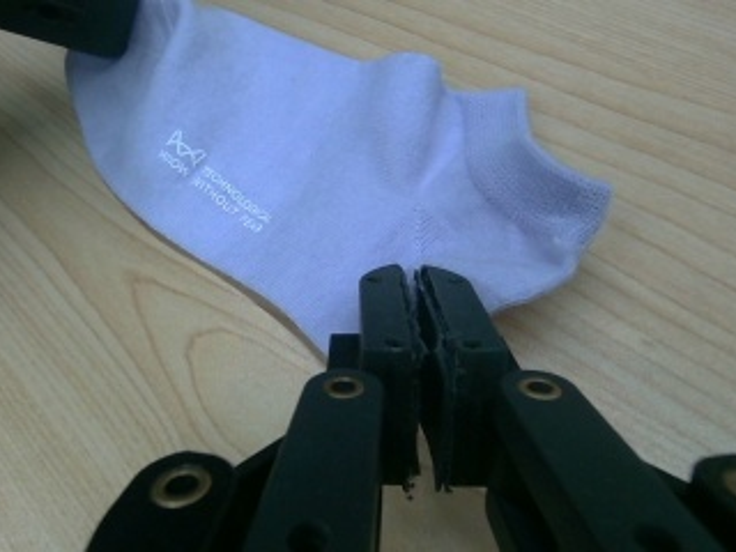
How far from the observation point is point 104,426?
0.12 metres

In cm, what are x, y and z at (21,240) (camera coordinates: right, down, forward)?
(-10.8, -1.1, 15.4)

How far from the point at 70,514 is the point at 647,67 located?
0.19 meters

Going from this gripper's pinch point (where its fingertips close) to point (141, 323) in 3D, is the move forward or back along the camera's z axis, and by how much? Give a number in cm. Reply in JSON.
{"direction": "forward", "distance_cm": 1.9}

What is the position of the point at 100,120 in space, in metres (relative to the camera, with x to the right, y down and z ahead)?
(-0.090, -0.052, 0.167)

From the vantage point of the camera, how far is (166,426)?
11.7cm

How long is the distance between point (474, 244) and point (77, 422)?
0.342 ft

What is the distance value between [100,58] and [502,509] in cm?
18.5

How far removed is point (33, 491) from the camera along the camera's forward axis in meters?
0.12

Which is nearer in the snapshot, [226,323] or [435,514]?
[435,514]

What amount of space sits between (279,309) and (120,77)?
0.364 ft

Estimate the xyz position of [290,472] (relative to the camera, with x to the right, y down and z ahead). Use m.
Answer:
(-0.009, 0.022, 0.055)

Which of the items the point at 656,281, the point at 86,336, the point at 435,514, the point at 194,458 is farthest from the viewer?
the point at 86,336

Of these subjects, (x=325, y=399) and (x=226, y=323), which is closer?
(x=325, y=399)

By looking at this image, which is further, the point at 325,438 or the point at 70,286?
the point at 70,286

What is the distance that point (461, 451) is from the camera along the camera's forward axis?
0.250 feet

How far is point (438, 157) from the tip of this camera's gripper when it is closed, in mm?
39

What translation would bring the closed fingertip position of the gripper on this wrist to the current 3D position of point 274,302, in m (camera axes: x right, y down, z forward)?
(-0.030, -0.002, 0.003)

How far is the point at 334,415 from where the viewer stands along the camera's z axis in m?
0.07

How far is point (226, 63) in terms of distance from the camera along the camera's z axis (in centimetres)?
16.2

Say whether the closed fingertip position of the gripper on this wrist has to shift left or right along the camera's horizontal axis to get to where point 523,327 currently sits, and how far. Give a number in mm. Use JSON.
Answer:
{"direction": "right", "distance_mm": 24}

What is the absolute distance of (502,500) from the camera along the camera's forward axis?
7.1 centimetres

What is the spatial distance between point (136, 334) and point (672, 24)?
17.6 cm

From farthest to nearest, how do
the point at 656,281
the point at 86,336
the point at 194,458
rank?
the point at 86,336 > the point at 656,281 > the point at 194,458

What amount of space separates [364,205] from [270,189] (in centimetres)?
3.2

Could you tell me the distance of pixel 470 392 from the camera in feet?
0.24

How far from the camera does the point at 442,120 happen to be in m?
0.14
